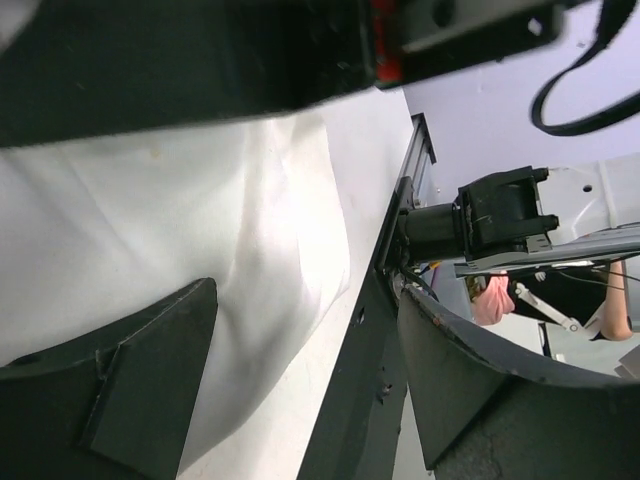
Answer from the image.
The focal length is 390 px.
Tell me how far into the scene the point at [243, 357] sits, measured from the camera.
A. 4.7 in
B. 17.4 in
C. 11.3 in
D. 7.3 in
D

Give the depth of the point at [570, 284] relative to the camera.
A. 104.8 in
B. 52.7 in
B

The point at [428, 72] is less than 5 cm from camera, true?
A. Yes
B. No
B

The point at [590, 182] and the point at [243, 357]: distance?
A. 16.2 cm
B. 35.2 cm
B

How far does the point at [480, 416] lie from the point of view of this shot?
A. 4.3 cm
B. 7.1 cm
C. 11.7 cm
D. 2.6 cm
B

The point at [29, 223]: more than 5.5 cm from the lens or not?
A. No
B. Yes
B

